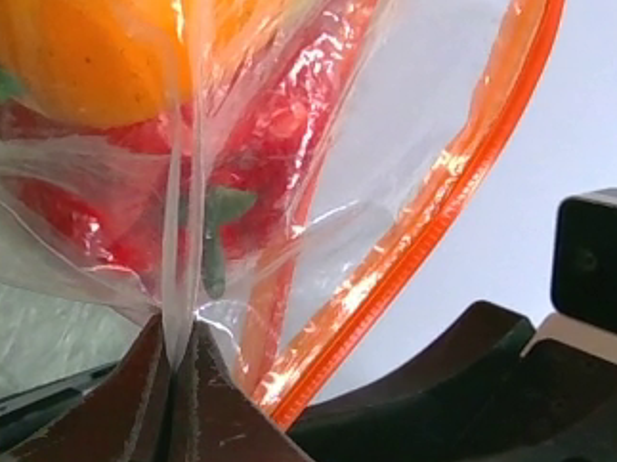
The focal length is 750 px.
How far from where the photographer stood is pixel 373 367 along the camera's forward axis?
30.07 inches

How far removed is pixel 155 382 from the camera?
10.4 cm

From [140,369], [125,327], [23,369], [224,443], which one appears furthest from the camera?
[125,327]

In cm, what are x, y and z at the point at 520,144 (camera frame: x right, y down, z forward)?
(20.2, -8.4, 75.5)

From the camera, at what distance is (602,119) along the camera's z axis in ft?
2.46

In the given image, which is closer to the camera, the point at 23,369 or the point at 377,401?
the point at 377,401

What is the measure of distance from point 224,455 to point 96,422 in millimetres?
18

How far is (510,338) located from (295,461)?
166mm

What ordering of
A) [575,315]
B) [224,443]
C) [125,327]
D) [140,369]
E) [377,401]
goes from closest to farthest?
[224,443]
[140,369]
[377,401]
[575,315]
[125,327]

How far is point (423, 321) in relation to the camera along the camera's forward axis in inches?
29.91

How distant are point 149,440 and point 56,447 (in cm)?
1.1

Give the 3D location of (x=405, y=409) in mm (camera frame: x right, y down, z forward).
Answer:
(27, 50, 212)

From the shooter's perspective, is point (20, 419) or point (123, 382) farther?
point (20, 419)

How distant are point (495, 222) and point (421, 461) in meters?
0.56

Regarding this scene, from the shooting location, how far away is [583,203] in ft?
0.81

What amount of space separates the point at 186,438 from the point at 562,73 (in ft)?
2.41

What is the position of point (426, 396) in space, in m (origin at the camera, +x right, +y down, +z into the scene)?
(0.033, 0.047, 0.216)

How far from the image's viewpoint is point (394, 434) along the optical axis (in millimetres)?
210

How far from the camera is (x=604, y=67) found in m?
0.75

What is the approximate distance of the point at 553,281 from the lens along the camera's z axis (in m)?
0.26

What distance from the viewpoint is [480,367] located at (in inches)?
8.98

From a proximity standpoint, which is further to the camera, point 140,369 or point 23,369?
point 23,369

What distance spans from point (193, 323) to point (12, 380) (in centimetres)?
29.6
